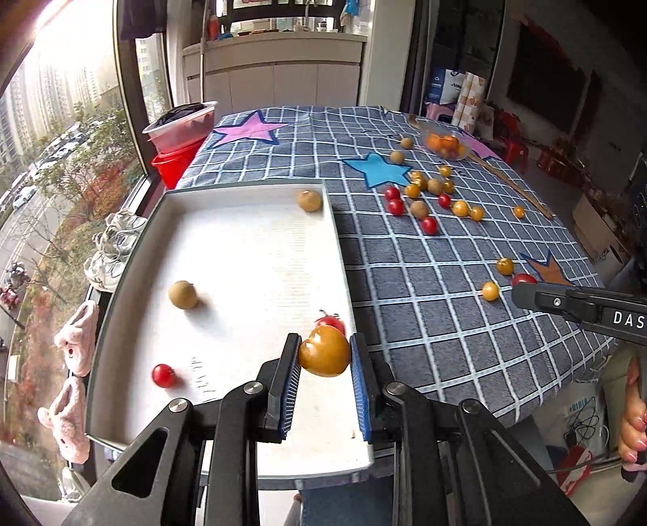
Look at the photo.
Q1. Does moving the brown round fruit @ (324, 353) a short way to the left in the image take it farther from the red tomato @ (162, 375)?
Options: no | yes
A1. no

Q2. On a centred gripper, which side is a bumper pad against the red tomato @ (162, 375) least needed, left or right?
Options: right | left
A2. right

